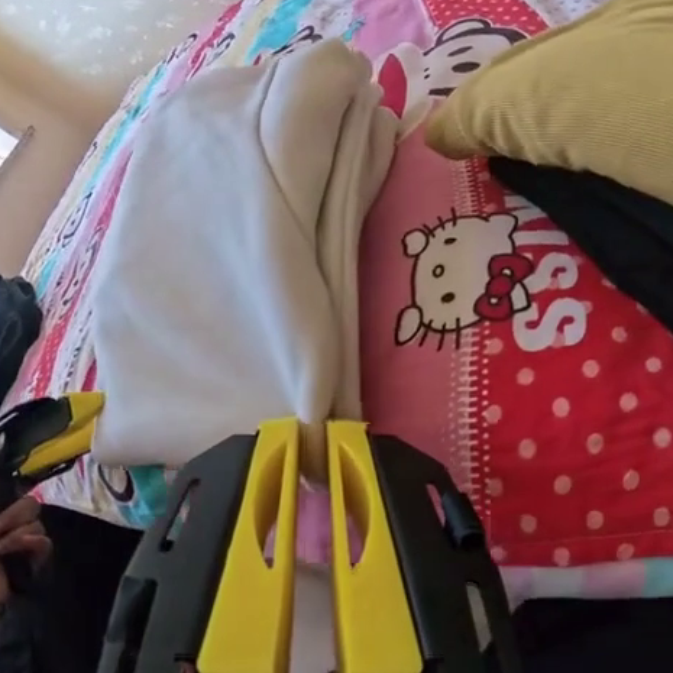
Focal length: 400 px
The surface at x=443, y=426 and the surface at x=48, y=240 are 46 inches apart.
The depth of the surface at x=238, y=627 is 2 inches.
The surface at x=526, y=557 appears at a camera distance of 5 inches.
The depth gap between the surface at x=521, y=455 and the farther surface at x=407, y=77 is 8 inches.
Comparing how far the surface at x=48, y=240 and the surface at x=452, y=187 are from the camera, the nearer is the surface at x=452, y=187.
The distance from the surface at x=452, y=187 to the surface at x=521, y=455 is 6 inches.
